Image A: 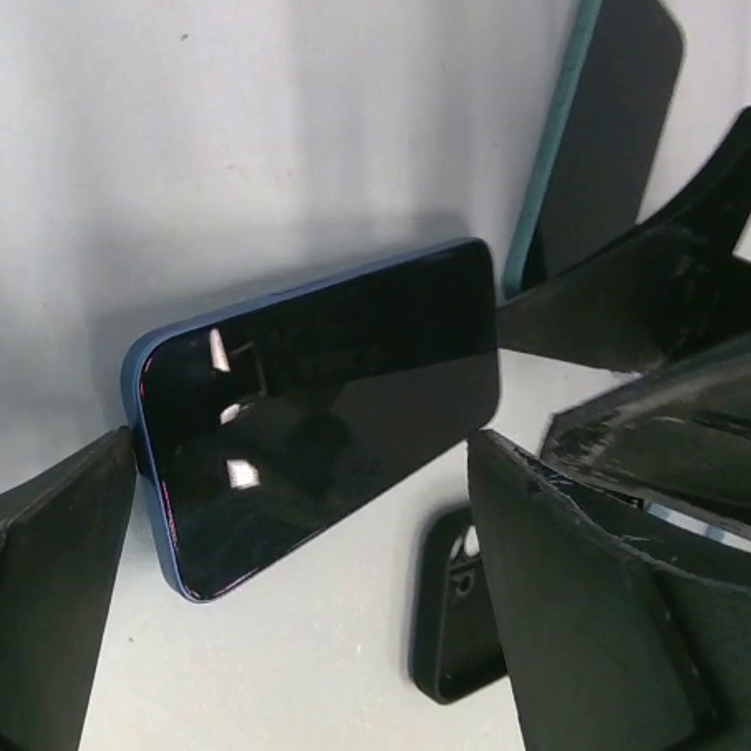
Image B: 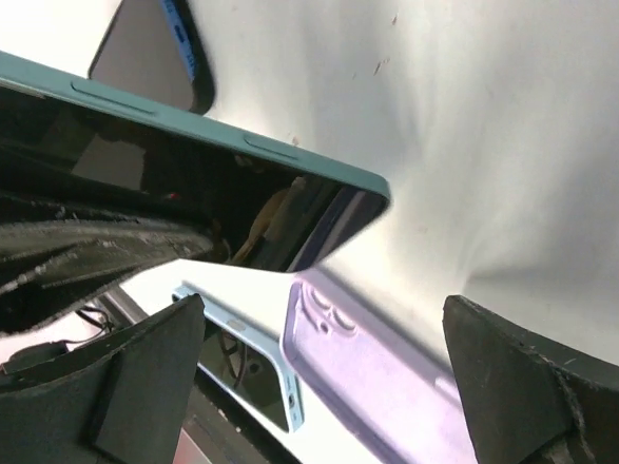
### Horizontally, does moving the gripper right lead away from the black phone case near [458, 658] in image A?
no

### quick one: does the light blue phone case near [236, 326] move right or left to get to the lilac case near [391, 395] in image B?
right

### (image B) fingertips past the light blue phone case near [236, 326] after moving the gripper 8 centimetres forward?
yes

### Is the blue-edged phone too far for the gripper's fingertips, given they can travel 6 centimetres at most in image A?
no

